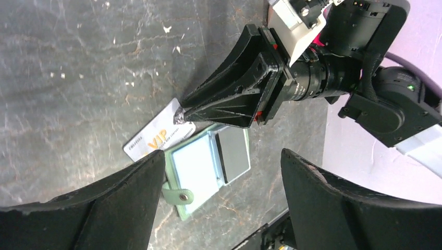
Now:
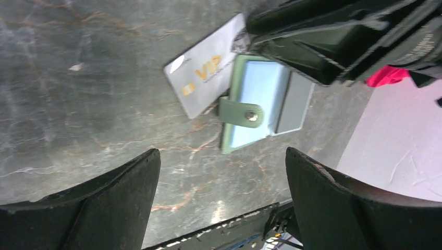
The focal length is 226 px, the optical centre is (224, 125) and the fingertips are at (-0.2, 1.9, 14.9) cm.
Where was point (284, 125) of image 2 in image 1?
[232, 174]
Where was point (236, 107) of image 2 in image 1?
[172, 193]
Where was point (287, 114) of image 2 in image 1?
[230, 165]
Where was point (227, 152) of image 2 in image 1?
[186, 217]
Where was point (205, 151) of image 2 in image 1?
[166, 224]
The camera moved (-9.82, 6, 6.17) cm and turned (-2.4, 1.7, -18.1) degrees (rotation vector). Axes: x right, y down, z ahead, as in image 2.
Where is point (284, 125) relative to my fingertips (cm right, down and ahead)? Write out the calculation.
Same point in image 1: (232, 174)
Lens distortion: small
Corrected for the turn = (232, 174) rotated by (2.4, -1.7, 18.1) degrees = (211, 163)
Shift in x = 211 − 284 = -73 px
Pixels from centre = 211 − 224 = -13 px
Depth = (focal length × move right − pixels from centre × move ahead) ÷ shift = (226 × (-9.82) − (-13) × 6.17) ÷ (-73) = (-2219.32 − (-80.21)) ÷ (-73) = -2139.11 ÷ (-73) = 29.3 cm
Right of the camera = (x − centre x) × depth ÷ focal length = (284 − 224) × 29.3 ÷ 226 = 7.8 cm
Down from the camera = (y − centre y) × depth ÷ focal length = (125 − 125) × 29.3 ÷ 226 = 0.0 cm
From the fingertips = (right, down, depth) − fingertips = (7.8, 0.0, 29.3) − (-0.2, 1.9, 14.9) = (8.0, -1.9, 14.4) cm
Between the fingers? no
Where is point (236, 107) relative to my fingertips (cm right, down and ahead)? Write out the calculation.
Same point in image 1: (172, 193)
Lens distortion: small
Corrected for the turn = (172, 193) rotated by (2.4, -1.7, 18.1) degrees = (148, 163)
Shift in x = 148 − 236 = -88 px
Pixels from centre = 148 − 224 = -76 px
Depth = (focal length × move right − pixels from centre × move ahead) ÷ shift = (226 × (-9.82) − (-76) × 6.17) ÷ (-88) = (-2219.32 − (-468.92)) ÷ (-88) = -1750.4 ÷ (-88) = 19.9 cm
Right of the camera = (x − centre x) × depth ÷ focal length = (236 − 224) × 19.9 ÷ 226 = 1.1 cm
Down from the camera = (y − centre y) × depth ÷ focal length = (107 − 125) × 19.9 ÷ 226 = -1.6 cm
From the fingertips = (right, down, depth) − fingertips = (1.1, -1.6, 19.9) − (-0.2, 1.9, 14.9) = (1.3, -3.5, 5.0) cm
Between the fingers? no
